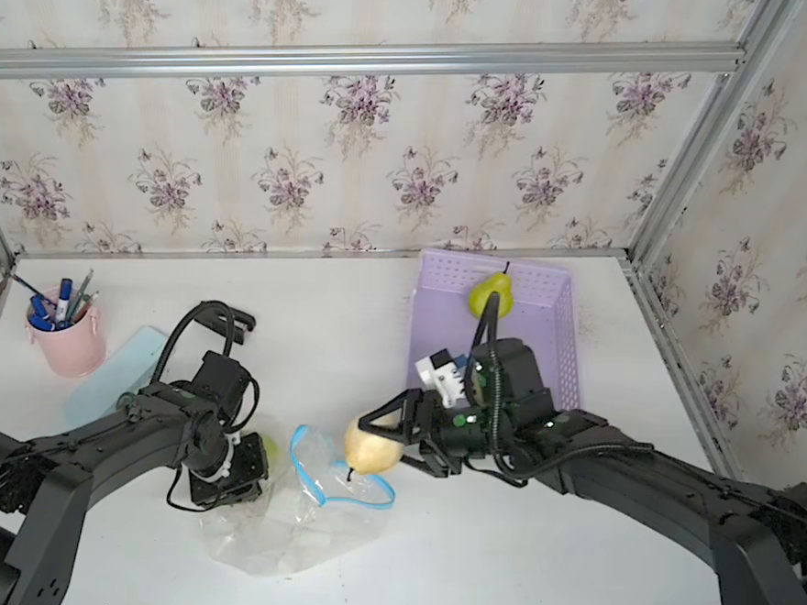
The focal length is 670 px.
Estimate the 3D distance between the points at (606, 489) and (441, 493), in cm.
26.3
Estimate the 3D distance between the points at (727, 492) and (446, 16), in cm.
72.7
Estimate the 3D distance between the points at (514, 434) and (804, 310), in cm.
50.6
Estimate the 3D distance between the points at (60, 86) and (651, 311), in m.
1.07
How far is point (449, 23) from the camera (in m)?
0.96
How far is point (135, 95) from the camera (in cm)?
103.5
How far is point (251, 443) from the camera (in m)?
0.84
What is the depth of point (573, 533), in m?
0.86
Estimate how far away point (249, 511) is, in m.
0.83
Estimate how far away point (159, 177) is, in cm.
114.3
